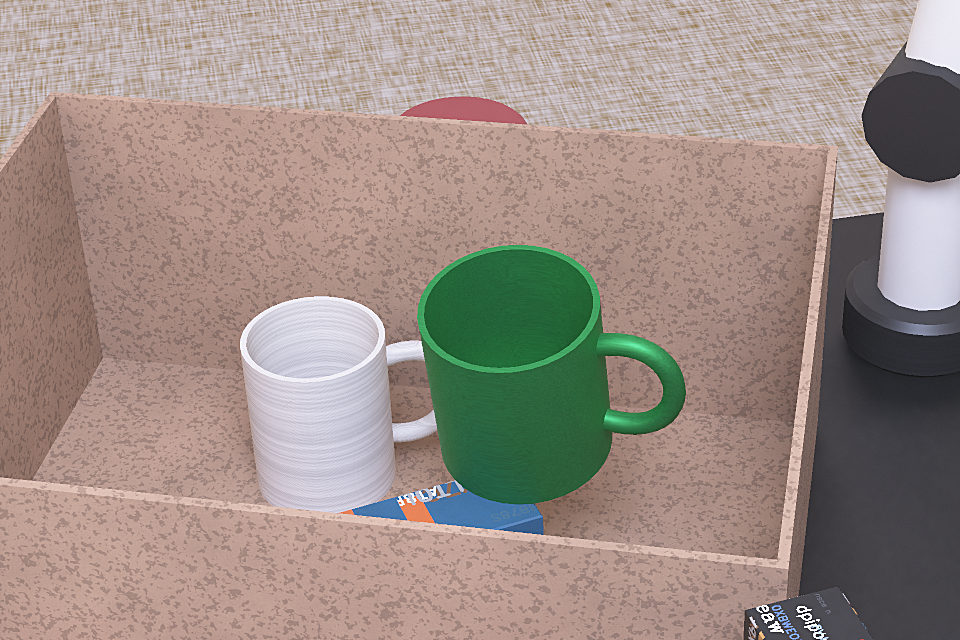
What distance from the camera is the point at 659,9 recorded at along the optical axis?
3.456m

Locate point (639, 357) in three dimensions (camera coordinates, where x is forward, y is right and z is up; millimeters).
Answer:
(875, 68, -16)

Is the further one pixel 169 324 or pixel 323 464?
pixel 169 324

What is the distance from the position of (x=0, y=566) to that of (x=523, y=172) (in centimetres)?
33.7

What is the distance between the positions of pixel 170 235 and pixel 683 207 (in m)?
0.275

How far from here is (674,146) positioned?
39.12 inches

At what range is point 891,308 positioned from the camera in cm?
110.2

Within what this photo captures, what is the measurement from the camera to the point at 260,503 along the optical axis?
1040mm

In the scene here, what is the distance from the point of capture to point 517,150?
1.013 meters

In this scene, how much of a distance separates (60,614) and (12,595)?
0.021 m

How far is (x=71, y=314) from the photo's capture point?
3.594 feet

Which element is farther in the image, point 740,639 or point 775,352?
point 775,352

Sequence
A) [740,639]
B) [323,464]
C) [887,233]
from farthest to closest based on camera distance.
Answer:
[887,233], [323,464], [740,639]

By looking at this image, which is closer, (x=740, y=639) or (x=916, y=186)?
(x=740, y=639)

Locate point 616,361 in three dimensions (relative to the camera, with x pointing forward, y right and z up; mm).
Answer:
(1077, 72, -22)

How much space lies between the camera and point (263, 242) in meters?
1.077

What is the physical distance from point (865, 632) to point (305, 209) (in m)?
0.450

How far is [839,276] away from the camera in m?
1.189

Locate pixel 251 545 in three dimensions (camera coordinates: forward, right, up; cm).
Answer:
(79.1, -8.8, -8.7)

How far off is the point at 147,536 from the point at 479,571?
132 mm

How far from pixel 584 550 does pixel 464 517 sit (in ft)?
0.516

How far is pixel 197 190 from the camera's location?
3.498 feet

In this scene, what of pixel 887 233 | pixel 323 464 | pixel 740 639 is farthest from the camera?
pixel 887 233
